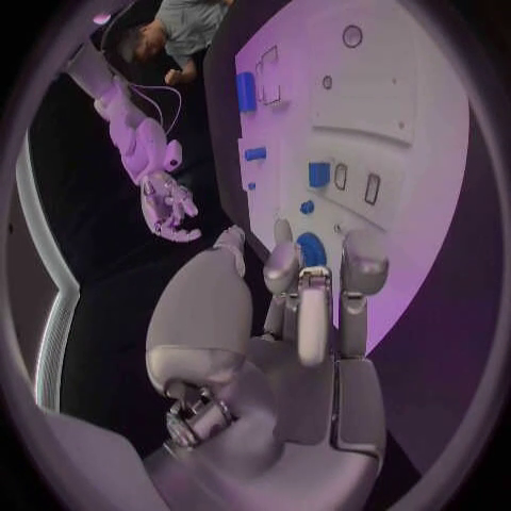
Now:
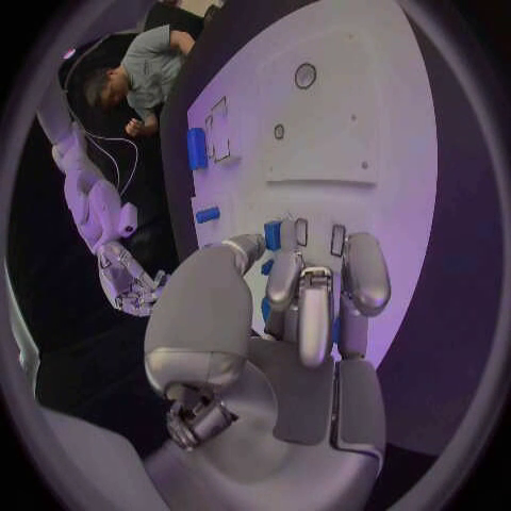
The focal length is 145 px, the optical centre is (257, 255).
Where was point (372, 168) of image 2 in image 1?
[408, 129]
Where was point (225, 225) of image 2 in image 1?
[270, 164]
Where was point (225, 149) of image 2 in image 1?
[275, 93]
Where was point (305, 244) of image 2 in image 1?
[342, 188]
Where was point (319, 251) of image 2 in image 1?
[355, 197]
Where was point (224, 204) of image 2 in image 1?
[271, 145]
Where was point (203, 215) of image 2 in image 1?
[251, 153]
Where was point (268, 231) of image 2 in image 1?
[312, 170]
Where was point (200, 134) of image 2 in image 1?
[250, 78]
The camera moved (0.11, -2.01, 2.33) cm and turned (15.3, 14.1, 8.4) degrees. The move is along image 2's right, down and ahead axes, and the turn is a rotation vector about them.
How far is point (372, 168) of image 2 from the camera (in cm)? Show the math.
Match in image 1: (408, 129)
Lens distortion: too large to triangulate
Depth by eye ~ 8.0 cm
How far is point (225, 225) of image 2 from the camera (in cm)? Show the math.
Match in image 1: (270, 164)
Lens distortion: too large to triangulate
Depth by eye ~ 23.1 cm
